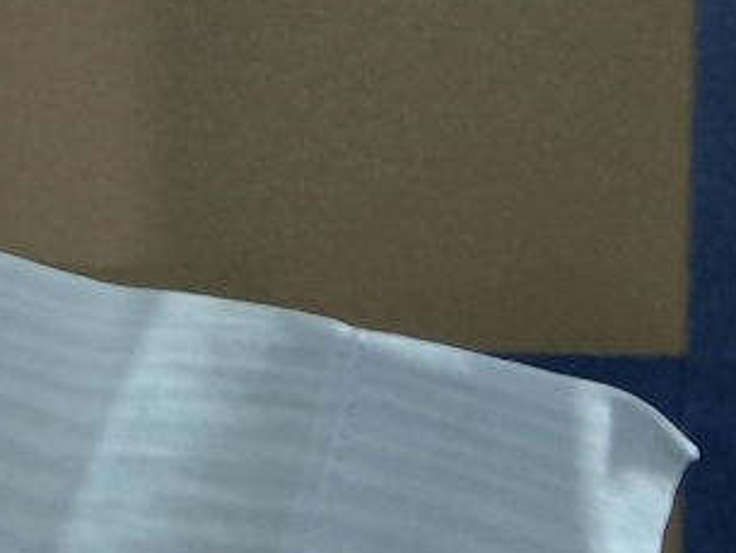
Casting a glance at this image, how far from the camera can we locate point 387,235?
0.508 feet

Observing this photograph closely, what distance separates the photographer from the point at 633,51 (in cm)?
15.4

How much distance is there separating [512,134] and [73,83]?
0.061 m

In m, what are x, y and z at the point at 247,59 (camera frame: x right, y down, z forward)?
(-0.017, -0.030, 0.154)

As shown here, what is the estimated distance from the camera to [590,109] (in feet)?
0.506

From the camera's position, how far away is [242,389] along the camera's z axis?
15.2 cm

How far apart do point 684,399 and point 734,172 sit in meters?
0.032

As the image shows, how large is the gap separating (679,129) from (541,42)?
0.022 metres

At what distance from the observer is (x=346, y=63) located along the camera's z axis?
0.154 m

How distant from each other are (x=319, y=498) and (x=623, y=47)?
0.075 meters

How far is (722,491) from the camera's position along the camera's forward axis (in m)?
0.154

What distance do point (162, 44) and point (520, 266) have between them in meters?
0.058

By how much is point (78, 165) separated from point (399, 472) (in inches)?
2.41

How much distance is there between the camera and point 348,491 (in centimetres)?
15.1

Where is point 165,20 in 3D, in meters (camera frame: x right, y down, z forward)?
(-0.028, -0.035, 0.154)

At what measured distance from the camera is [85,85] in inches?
6.08

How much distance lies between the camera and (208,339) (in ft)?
0.500

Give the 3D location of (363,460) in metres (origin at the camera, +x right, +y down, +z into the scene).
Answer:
(-0.001, 0.025, 0.151)
